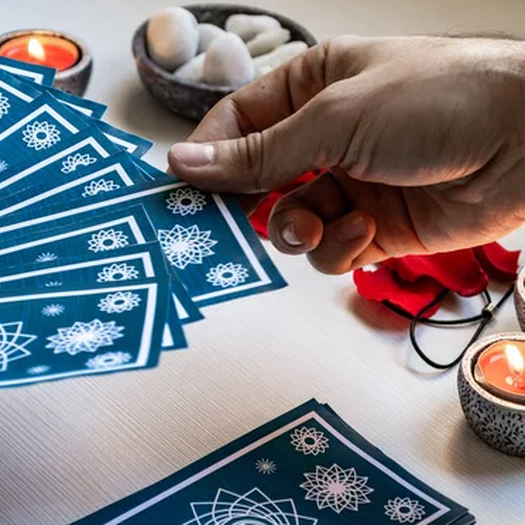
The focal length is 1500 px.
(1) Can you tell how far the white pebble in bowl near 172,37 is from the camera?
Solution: Approximately 72.9 cm.
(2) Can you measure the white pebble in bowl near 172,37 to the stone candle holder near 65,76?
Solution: roughly 5.6 cm
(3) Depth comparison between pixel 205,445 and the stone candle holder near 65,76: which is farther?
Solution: the stone candle holder near 65,76
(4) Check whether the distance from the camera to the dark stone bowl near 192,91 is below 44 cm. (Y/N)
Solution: N
